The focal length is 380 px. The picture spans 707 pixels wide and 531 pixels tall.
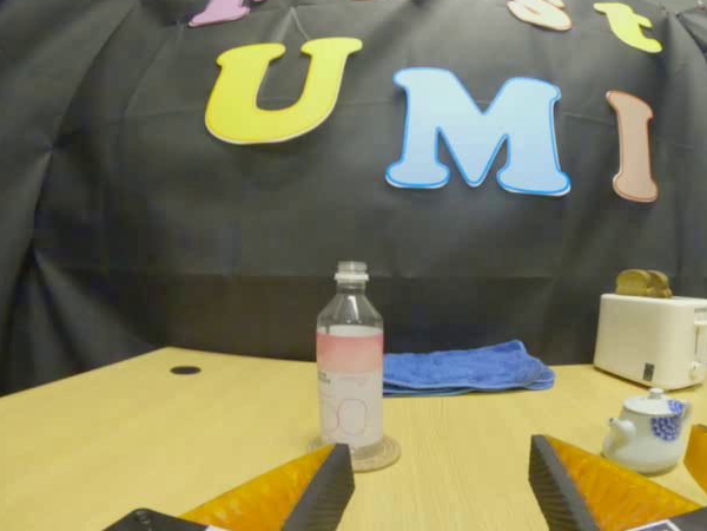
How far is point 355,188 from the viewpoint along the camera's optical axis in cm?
73.1

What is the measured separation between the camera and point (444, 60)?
0.729m

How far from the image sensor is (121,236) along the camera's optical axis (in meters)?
0.776

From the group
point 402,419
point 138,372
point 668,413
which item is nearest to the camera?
point 668,413

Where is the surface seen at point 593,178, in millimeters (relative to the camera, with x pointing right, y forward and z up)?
(510, 680, 225)

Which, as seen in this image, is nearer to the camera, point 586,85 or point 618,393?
point 618,393

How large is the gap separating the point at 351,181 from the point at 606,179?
21.98 inches

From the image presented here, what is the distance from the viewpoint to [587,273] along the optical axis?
676 millimetres

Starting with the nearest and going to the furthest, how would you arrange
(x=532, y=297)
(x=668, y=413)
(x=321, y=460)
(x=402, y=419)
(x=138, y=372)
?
(x=321, y=460) → (x=668, y=413) → (x=402, y=419) → (x=138, y=372) → (x=532, y=297)

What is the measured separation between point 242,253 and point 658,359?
805 millimetres

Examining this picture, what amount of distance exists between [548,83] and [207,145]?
794 millimetres

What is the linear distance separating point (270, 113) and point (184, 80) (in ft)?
0.994

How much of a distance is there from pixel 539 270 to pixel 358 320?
50.7cm

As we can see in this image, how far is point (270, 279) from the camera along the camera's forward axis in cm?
74.6

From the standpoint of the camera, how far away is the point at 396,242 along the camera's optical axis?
0.717m

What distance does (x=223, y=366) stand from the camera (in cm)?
69.0

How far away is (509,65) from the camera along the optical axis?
0.714 meters

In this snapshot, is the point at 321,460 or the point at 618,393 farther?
the point at 618,393

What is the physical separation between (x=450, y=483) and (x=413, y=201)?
570 millimetres

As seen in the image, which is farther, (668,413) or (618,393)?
(618,393)

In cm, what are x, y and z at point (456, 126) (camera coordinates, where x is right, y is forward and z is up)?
(19.9, 70.7, 32.7)

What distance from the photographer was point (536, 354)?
0.688 m

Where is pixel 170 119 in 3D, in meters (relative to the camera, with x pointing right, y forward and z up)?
(-0.464, 0.781, 0.396)
